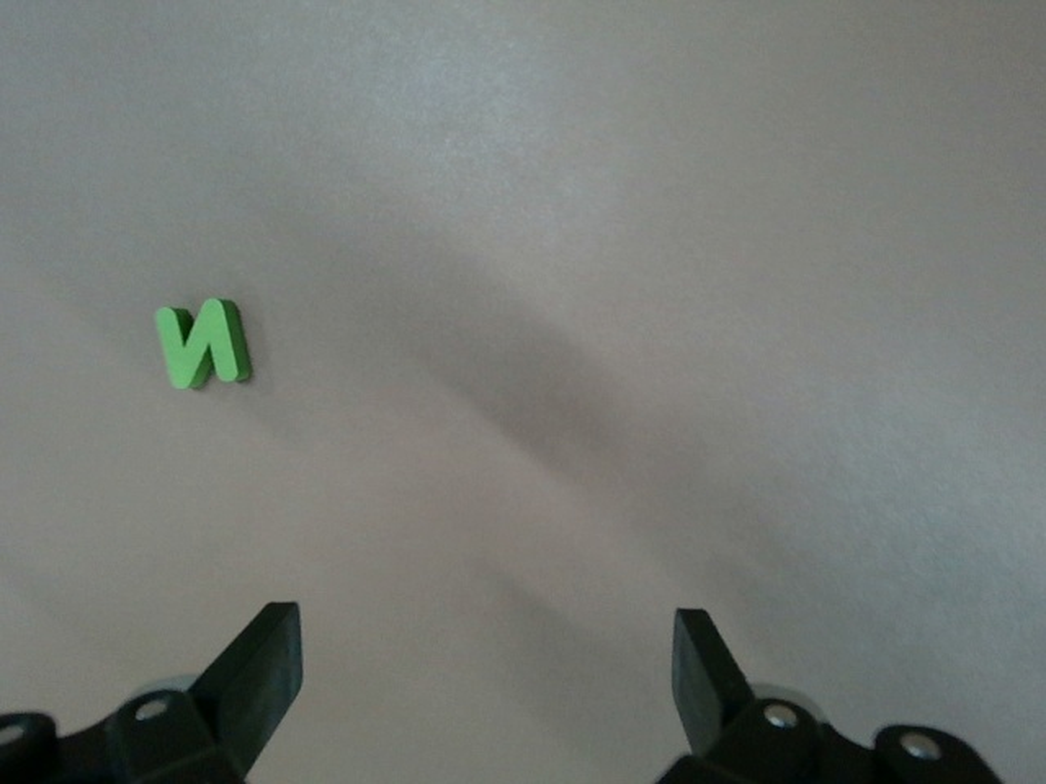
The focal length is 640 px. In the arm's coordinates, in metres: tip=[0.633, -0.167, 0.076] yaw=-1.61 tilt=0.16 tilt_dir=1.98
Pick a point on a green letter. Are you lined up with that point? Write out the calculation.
Green letter: pixel (205, 343)
Where the gripper would land: (531, 528)
Gap right in the picture: about -0.126 m
Gap up in the picture: about 0.072 m
Picture right, in the arm's axes = (cos(yaw), sin(yaw)) = (cos(-1.61), sin(-1.61)) = (-0.039, -0.999)
Picture up, in the arm's axes = (-sin(yaw), cos(yaw)) = (0.999, -0.039)
Move = gap right * picture right + gap up * picture up = -0.126 * (-0.039, -0.999) + 0.072 * (0.999, -0.039) = (0.077, 0.123) m
Goal = tip + move = (0.633, -0.167) + (0.077, 0.123) = (0.710, -0.044) m
Distance to move = sqrt(0.077^2 + 0.123^2) = 0.145 m
Lined up (within 0.02 m)? 0.145 >= 0.02, so no
